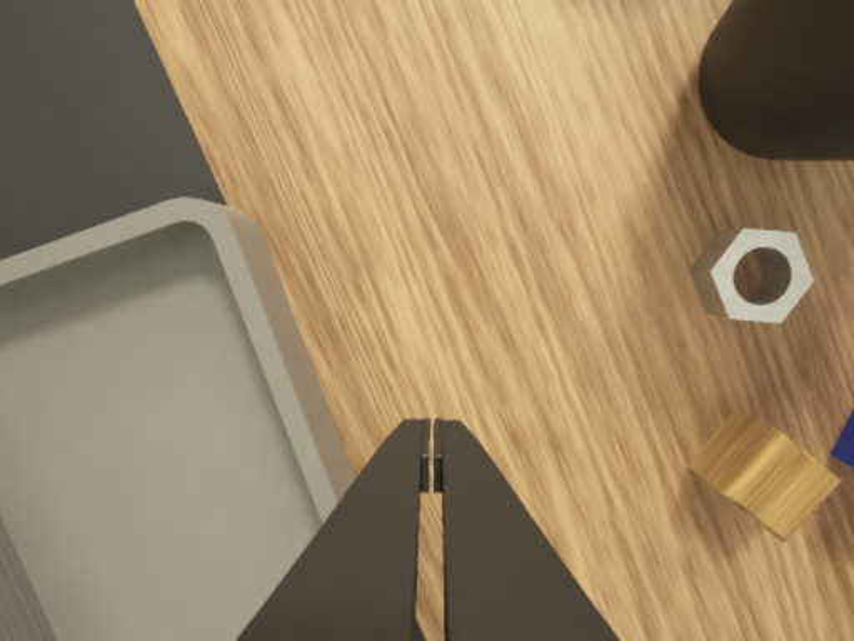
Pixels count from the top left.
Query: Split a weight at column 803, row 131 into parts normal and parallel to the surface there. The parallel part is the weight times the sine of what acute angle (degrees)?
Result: roughly 84 deg
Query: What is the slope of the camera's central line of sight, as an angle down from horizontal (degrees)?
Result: roughly 83 deg
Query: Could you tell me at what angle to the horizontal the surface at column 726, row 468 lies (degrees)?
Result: roughly 90 deg
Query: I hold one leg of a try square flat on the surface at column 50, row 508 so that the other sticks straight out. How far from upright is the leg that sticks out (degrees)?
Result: roughly 0 deg
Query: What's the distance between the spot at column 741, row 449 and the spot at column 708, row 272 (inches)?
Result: roughly 2.6 inches
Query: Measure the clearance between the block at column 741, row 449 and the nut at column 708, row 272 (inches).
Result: roughly 1.4 inches
